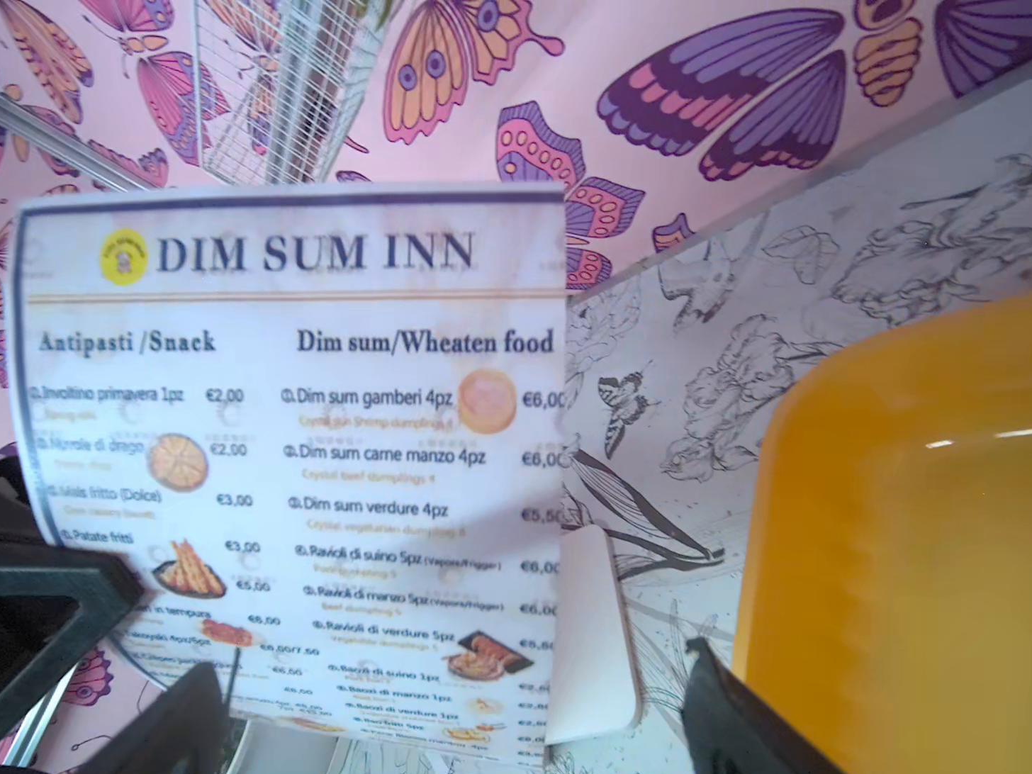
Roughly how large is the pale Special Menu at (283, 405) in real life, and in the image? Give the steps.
Physical span ≈ 14.8 cm
Edges: (276, 720), (289, 187)
Span in pixels = √((289 − 276)² + (720 − 187)²) = 533 px
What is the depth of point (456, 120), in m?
0.490
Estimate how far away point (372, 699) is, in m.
0.143
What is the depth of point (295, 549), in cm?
12.4
